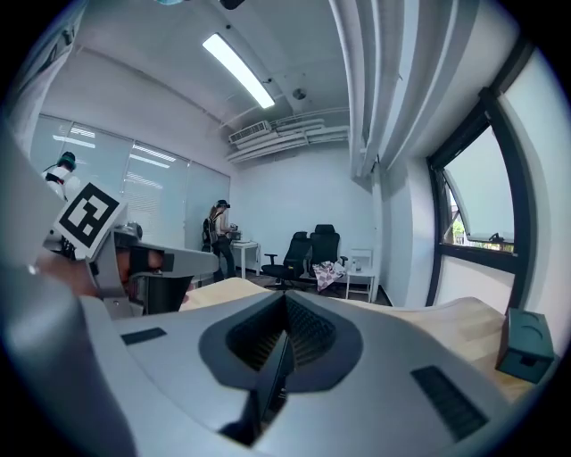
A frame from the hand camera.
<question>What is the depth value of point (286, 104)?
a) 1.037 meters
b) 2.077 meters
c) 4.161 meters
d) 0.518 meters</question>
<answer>b)</answer>
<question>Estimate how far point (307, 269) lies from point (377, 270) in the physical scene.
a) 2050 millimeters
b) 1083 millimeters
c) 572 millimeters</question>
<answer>b)</answer>
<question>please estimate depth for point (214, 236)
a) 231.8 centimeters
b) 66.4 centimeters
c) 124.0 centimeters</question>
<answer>a)</answer>
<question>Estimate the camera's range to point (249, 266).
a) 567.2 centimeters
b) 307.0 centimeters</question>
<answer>b)</answer>
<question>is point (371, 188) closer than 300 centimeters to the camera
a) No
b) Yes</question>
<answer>b)</answer>
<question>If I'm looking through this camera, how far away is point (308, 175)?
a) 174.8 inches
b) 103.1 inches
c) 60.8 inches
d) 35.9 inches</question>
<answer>b)</answer>
